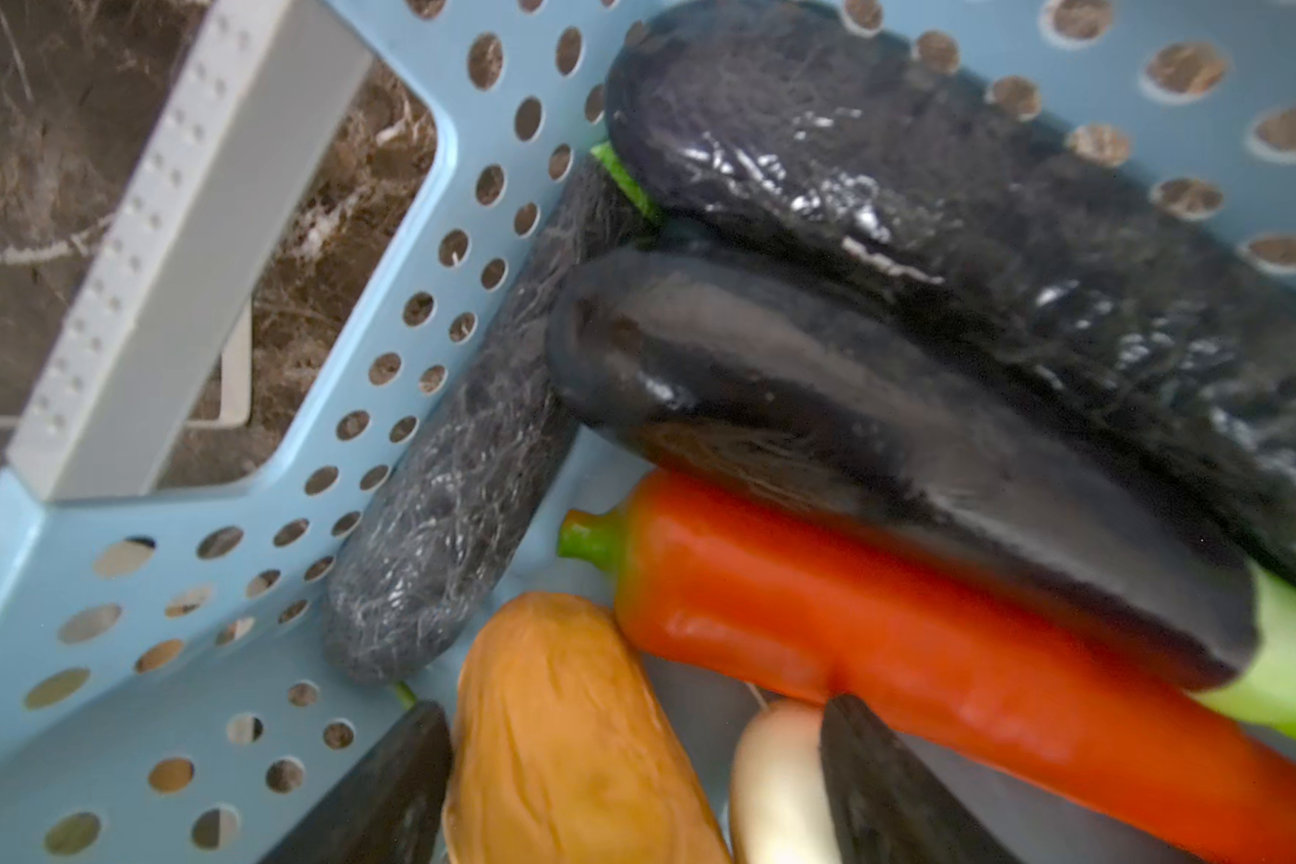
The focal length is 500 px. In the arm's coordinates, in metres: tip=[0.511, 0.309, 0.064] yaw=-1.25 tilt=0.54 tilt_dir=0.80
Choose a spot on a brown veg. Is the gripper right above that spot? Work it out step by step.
Brown veg: at (565, 755)
Going straight down, the gripper lands at: (633, 726)
Gap right in the image ≈ -0.008 m
Gap up in the image ≈ 0.001 m
Image right, in the arm's axes = (cos(yaw), sin(yaw)) = (cos(-1.25), sin(-1.25)) = (0.315, -0.949)
Image up, in the arm's axes = (-sin(yaw), cos(yaw)) = (0.949, 0.315)
Move = gap right × image right + gap up × image up = -0.008 × (0.315, -0.949) + 0.001 × (0.949, 0.315) = (-0.002, 0.008) m
Goal = tip + move = (0.511, 0.309) + (-0.002, 0.008) = (0.509, 0.317) m
Distance to move = √((-0.002)² + 0.008²) = 0.008 m
Lined up (within 0.02 m)? 0.008 < 0.02, so yes
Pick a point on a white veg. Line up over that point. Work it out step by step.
White veg: at (770, 777)
Going straight down, the gripper lands at: (633, 726)
Gap right in the image ≈ 0.026 m
Gap up in the image ≈ -0.005 m
Image right, in the arm's axes = (cos(yaw), sin(yaw)) = (cos(-1.25), sin(-1.25)) = (0.315, -0.949)
Image up, in the arm's axes = (-sin(yaw), cos(yaw)) = (0.949, 0.315)
Move = gap right × image right + gap up × image up = 0.026 × (0.315, -0.949) + (-0.005) × (0.949, 0.315) = (0.003, -0.026) m
Goal = tip + move = (0.511, 0.309) + (0.003, -0.026) = (0.514, 0.283) m
Distance to move = √(0.003² + (-0.026)²) = 0.026 m
Already lined up (within 0.02 m)? 0.026 ≥ 0.02, so no
